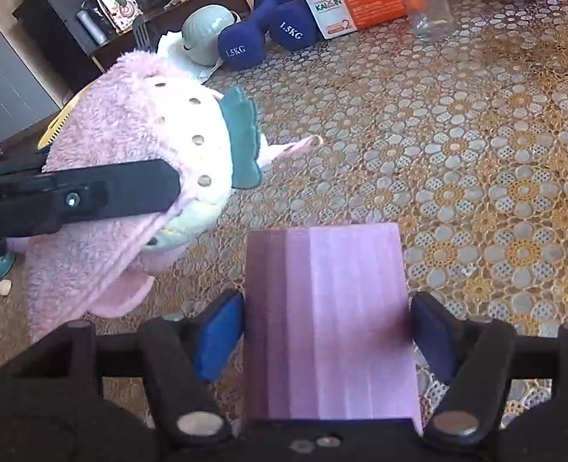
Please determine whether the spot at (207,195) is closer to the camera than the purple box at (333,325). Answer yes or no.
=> No.
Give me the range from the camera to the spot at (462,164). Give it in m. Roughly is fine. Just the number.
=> 0.27
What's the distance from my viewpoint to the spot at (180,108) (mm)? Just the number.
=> 140
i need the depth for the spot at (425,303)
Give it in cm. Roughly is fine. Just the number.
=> 12
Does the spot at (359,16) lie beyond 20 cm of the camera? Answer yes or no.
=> Yes.
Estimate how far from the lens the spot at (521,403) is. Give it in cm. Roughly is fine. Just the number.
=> 16
